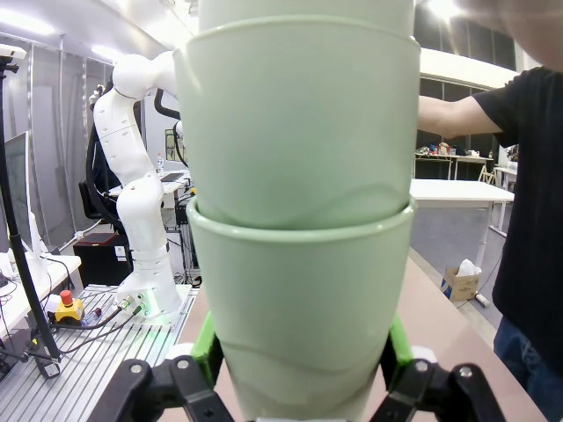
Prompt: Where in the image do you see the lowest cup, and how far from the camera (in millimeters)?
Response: (299,308), 76 millimeters

